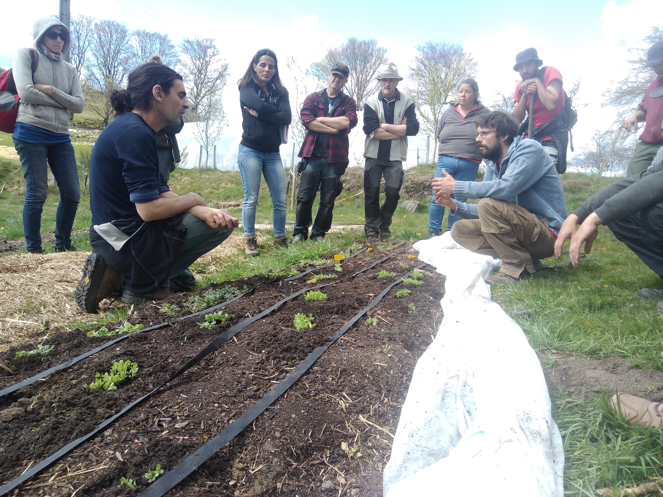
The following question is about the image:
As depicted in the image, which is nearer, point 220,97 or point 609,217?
point 609,217

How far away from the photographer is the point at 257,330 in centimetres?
222

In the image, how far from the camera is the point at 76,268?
12.4 ft

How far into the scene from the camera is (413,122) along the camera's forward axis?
4.93m

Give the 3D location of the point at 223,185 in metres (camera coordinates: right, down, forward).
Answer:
(-4.58, -2.68, 16.23)

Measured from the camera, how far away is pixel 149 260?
2807 mm

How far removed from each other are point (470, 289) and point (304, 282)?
1.49 metres

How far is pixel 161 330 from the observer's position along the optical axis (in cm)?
231

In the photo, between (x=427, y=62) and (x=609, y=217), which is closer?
(x=609, y=217)

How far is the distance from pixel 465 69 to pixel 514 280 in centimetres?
2227

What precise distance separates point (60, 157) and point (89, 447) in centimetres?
382

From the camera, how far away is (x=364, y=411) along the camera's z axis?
1.58 m

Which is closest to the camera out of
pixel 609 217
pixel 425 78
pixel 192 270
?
pixel 609 217

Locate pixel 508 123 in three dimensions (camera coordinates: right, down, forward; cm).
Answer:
(149, -105, 323)

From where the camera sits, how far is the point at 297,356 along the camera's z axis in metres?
1.92

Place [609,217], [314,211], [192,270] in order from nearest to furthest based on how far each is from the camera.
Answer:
[609,217]
[192,270]
[314,211]

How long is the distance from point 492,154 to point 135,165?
2.85 meters

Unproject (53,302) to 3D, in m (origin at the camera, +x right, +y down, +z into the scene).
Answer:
(-2.22, 0.43, 3.07)

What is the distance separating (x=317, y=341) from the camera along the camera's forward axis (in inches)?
80.2

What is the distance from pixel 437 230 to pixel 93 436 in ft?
13.6

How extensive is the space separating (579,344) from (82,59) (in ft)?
115

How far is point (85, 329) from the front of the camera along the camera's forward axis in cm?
242

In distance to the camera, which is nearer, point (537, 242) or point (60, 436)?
point (60, 436)
